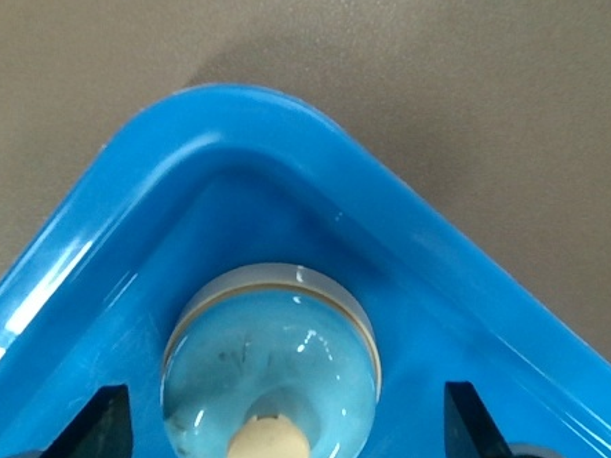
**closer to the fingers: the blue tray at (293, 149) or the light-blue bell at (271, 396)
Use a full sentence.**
For the blue tray at (293, 149) versus the light-blue bell at (271, 396), the item nearer the tool tip is the light-blue bell.

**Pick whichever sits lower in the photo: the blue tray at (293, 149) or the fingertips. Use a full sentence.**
In the photo, the fingertips appear lower than the blue tray at (293, 149).

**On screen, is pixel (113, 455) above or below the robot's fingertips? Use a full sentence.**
Pixel (113, 455) appears below the robot's fingertips in the photo.

